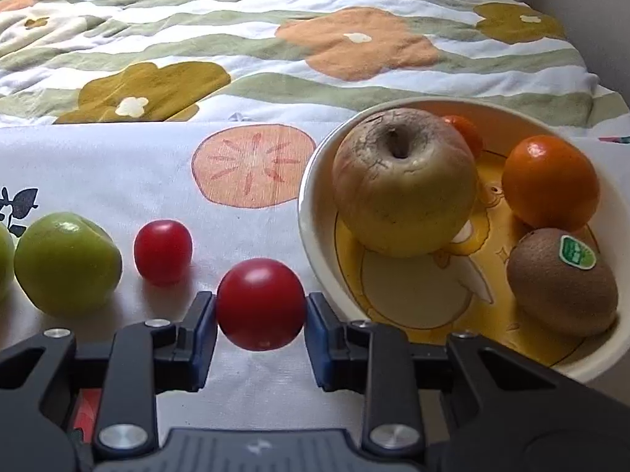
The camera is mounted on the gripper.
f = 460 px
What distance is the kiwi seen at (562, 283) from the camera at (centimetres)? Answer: 17.4
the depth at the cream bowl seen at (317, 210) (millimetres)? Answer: 229
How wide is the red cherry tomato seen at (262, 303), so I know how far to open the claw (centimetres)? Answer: 2.7
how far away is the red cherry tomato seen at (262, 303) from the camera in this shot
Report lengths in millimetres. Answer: 130
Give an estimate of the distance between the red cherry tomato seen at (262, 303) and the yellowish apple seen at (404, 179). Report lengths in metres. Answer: 0.098
